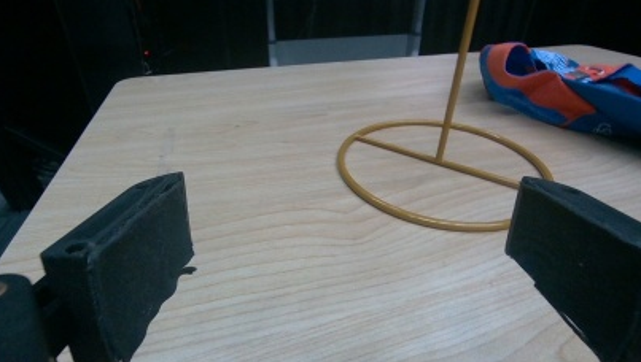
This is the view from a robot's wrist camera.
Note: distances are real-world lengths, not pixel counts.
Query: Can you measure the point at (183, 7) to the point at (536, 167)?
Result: Estimated: 169.5 centimetres.
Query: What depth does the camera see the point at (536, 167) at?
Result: Estimated at 27.2 centimetres.
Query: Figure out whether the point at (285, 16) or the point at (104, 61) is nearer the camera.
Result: The point at (104, 61) is the nearer one.
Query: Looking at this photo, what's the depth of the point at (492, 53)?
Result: I'd estimate 36.0 centimetres.
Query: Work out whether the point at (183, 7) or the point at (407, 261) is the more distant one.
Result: It would be the point at (183, 7).
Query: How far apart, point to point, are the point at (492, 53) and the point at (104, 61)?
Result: Somewhere around 124.1 centimetres.
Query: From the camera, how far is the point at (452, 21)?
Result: 227.8 centimetres from the camera.
